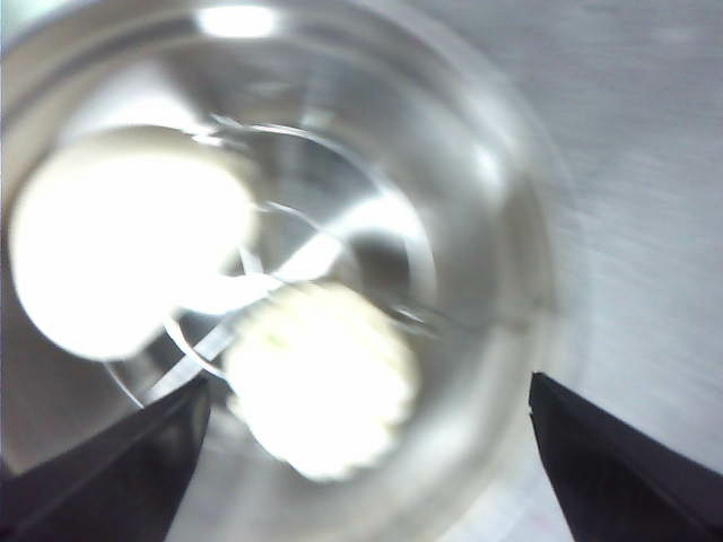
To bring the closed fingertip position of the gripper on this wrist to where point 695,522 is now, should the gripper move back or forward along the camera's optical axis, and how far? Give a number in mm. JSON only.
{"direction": "back", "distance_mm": 55}

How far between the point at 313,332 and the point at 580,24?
7.92 inches

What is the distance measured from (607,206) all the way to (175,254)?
213 mm

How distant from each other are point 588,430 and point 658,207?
0.208m

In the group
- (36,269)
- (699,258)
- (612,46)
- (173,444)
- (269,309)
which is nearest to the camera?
(173,444)

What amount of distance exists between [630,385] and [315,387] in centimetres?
21.1

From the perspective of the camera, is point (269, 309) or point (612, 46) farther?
point (612, 46)

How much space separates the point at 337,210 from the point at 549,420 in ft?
0.524

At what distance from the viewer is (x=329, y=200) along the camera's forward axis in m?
0.245

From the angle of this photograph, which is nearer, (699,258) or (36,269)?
(36,269)

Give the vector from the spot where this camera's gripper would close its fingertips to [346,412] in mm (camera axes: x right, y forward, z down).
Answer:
(-8, 18, 10)

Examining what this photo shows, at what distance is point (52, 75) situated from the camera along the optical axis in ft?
0.578

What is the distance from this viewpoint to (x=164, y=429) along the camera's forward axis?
0.099 metres

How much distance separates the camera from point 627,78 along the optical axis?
248mm

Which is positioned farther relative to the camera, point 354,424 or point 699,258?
point 699,258

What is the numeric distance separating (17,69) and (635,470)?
0.197 metres

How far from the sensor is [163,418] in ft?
0.324

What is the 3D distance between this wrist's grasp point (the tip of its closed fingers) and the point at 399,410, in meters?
0.024

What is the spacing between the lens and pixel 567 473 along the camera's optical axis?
104 millimetres

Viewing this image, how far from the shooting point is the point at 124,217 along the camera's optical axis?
0.131 meters

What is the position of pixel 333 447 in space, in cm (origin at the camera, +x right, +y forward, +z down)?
(-1.0, 14.0, 4.9)

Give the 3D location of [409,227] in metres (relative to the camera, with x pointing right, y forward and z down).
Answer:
(0.020, 0.255, -0.021)

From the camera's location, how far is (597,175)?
0.255m

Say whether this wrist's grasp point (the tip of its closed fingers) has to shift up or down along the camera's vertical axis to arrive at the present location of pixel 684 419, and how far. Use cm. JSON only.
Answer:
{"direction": "down", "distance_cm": 5.4}

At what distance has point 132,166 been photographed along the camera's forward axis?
133mm

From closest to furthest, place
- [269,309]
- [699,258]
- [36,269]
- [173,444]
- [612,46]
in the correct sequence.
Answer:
[173,444]
[36,269]
[269,309]
[612,46]
[699,258]

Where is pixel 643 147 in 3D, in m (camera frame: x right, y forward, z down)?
(0.136, 0.255, -0.061)
